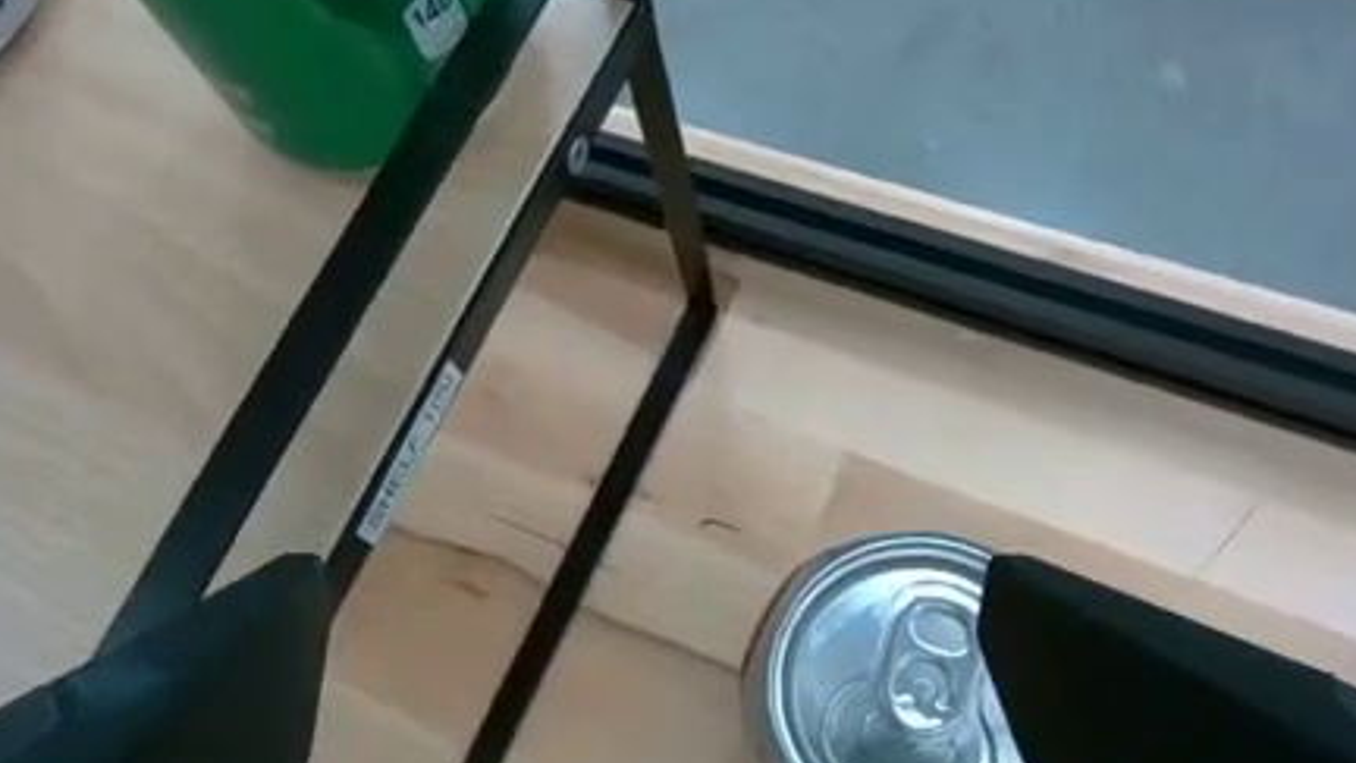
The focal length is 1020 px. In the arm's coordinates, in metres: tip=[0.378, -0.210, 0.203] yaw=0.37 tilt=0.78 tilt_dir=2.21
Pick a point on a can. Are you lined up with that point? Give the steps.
Can: pixel (902, 692)
Where the gripper would land if lowered vertically: (758, 704)
Gap right in the picture ≈ 0.024 m
Gap up in the picture ≈ 0.001 m
Picture right, in the arm's axes = (cos(yaw), sin(yaw)) = (cos(0.37), sin(0.37)) = (0.932, 0.362)
Picture up, in the arm's axes = (-sin(yaw), cos(yaw)) = (-0.362, 0.932)
Move = gap right × picture right + gap up × picture up = 0.024 × (0.932, 0.362) + 0.001 × (-0.362, 0.932) = (0.022, 0.010) m
Target = tip + move = (0.378, -0.210) + (0.022, 0.010) = (0.400, -0.200) m
Distance to move = √(0.022² + 0.010²) = 0.024 m
Lined up (within 0.02 m)? 0.024 ≥ 0.02, so no
